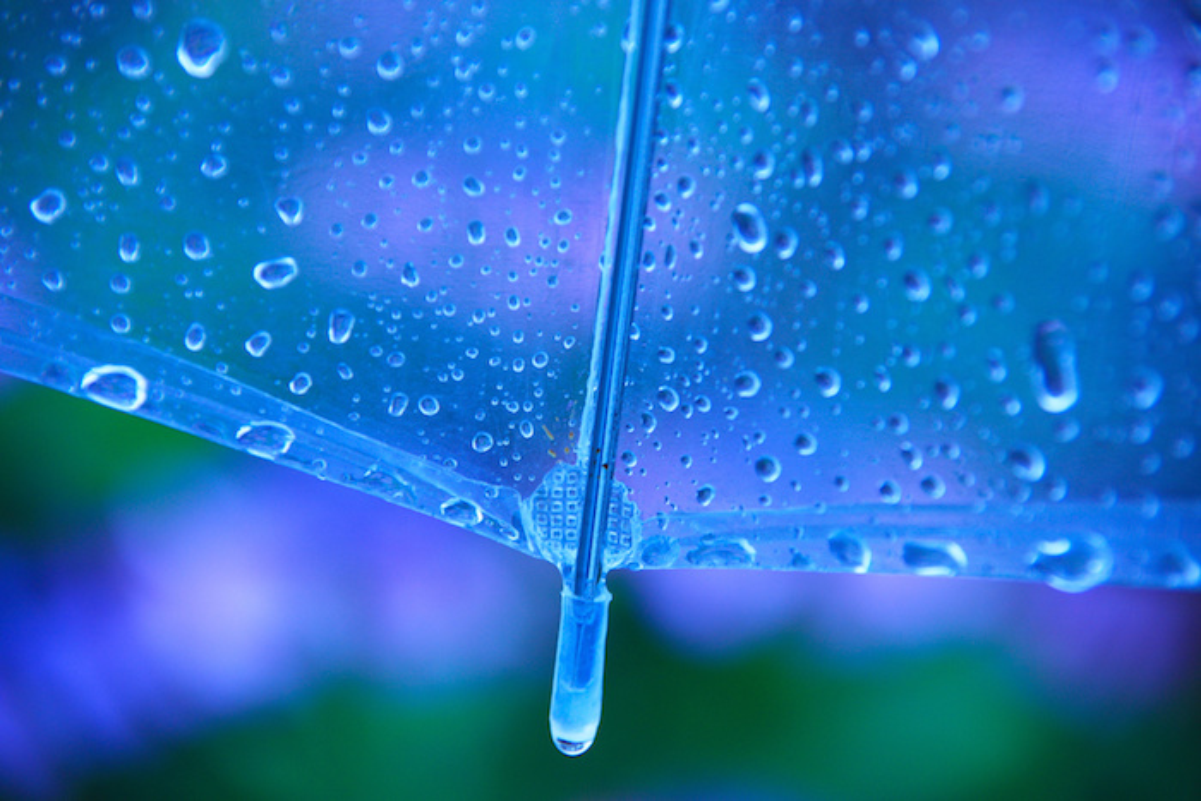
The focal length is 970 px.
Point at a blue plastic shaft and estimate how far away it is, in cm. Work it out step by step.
Pixel: (579, 671)
Endpoints: (570, 755), (601, 584)
Span in pixels = √((601 - 570)² + (755 - 584)²) = 174 px
Actual span ≈ 2.0 cm
Distance from the camera = focal length · actual span / span in pixels = 970 · 2.0 / 174 = 11.1 cm
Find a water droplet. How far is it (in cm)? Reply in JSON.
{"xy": [1054, 367], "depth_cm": 9.7}
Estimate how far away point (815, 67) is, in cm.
10.3
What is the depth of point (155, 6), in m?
0.107
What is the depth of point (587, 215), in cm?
11.5
